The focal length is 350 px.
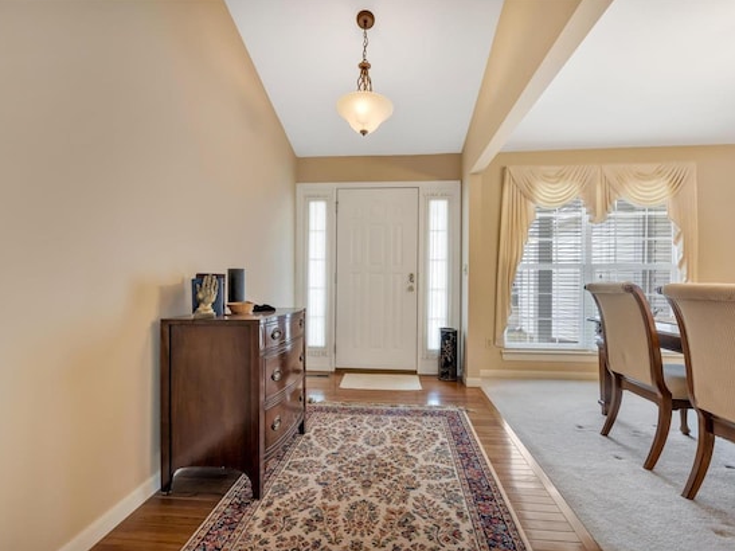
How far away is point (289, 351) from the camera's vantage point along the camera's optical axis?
6.84 feet

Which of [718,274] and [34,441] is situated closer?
[34,441]

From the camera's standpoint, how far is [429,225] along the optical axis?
3920 millimetres

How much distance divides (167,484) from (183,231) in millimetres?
1274

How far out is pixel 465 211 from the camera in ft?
12.0

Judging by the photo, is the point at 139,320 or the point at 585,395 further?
the point at 585,395

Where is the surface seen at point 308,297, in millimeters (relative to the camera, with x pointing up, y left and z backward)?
(-255, 670, -4031)

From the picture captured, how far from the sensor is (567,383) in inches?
142

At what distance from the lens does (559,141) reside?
3.69m

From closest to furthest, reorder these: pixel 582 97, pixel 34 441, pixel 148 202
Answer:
pixel 34 441, pixel 148 202, pixel 582 97

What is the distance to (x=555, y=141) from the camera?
370 centimetres

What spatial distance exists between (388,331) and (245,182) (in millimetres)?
2170

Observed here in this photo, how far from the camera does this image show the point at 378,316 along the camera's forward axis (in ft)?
13.0

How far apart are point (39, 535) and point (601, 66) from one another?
13.6 ft

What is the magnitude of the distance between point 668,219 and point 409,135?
9.38 ft

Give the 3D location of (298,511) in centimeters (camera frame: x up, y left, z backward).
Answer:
(-105, 30, -156)

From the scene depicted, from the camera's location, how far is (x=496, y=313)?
3.85 m

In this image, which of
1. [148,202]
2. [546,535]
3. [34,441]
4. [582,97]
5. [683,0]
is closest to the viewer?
[34,441]

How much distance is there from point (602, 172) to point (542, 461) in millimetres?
3102

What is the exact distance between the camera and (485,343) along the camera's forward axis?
3.94 metres

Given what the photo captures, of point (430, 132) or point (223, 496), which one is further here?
point (430, 132)

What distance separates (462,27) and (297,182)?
221 cm

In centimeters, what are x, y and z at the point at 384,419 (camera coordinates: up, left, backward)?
(-106, -13, -259)
